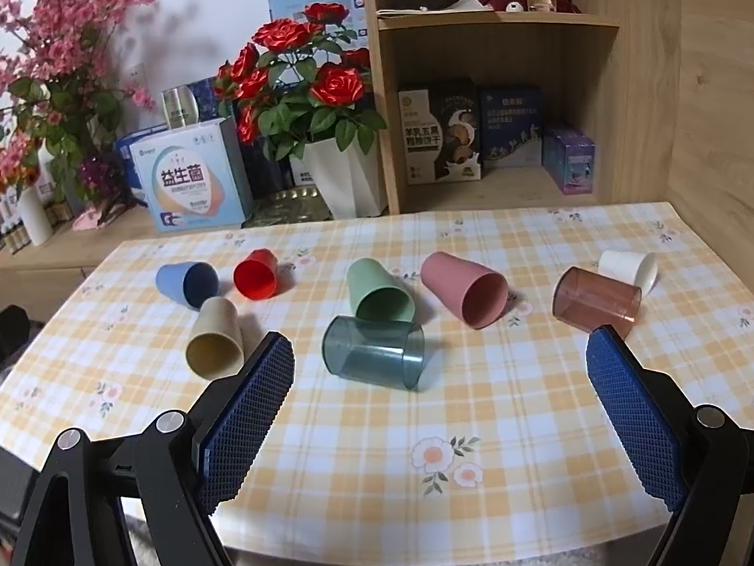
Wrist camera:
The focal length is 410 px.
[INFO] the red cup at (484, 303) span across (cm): 6.2
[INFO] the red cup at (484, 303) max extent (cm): 11.8
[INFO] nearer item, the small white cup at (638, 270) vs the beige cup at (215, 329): beige cup
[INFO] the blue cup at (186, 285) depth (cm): 49.8
